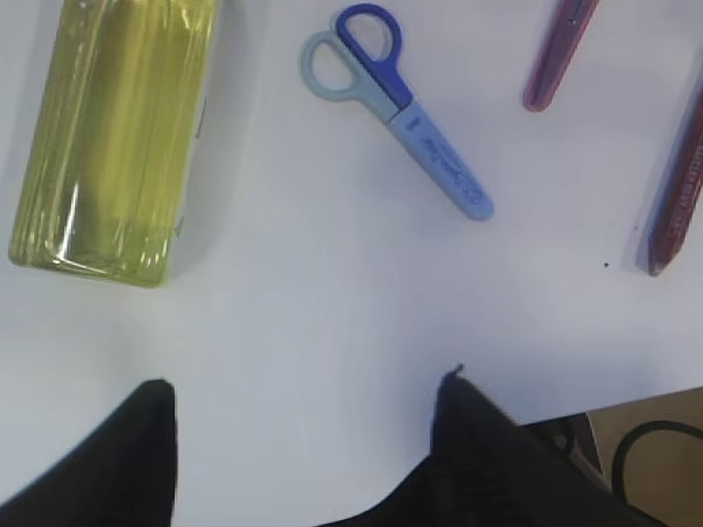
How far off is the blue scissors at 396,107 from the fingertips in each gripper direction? Right 0.046 m, then up 0.020 m, then forward 0.226 m.
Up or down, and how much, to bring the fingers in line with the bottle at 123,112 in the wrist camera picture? Up 0.029 m.
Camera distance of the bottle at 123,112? Approximately 0.257 m.
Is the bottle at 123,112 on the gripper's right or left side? Left.
